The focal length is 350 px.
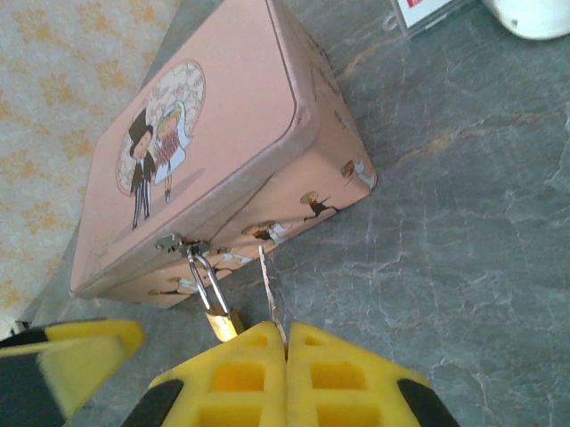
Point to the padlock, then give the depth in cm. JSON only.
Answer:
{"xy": [221, 322], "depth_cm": 24.4}

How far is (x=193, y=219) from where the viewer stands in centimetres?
21.0

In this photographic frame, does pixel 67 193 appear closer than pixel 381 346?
No

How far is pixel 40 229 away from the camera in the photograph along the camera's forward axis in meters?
0.593

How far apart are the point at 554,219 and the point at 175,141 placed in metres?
0.228

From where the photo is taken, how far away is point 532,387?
0.146 m

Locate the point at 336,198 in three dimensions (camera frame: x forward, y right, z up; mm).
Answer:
(225, 31, 8)

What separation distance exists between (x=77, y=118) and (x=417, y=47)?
58.8 centimetres

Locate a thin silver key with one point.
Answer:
[270,289]

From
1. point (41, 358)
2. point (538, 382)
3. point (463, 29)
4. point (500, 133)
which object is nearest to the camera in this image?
point (538, 382)

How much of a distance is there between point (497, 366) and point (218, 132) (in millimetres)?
189

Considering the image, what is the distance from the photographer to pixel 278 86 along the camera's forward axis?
0.615ft

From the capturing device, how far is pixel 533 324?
15.3 cm

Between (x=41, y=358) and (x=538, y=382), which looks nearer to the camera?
(x=538, y=382)

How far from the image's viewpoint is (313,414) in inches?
2.11

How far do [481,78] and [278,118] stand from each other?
0.129 meters

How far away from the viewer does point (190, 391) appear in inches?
2.35

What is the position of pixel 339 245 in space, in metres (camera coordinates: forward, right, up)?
(0.231, 0.034, -0.023)

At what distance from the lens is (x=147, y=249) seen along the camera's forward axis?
229 mm
